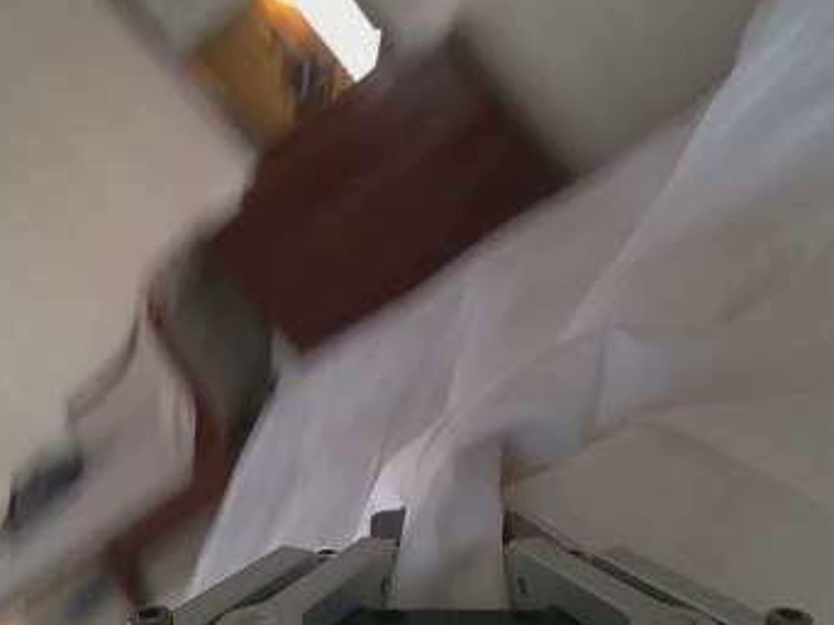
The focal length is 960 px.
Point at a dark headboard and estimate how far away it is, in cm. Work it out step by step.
Location: (386, 184)
Endpoints: (238, 286), (506, 104)
Size in the image = sqrt((506 - 238)**2 + (286 - 104)**2) = 324 px
Physical size ~ 107.9 cm
Depth = focal length * physical size / size in the image = 960 * 107.9 / 324 = 319.7 cm
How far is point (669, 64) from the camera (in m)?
3.26
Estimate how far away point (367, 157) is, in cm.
304.7
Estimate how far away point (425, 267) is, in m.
3.12
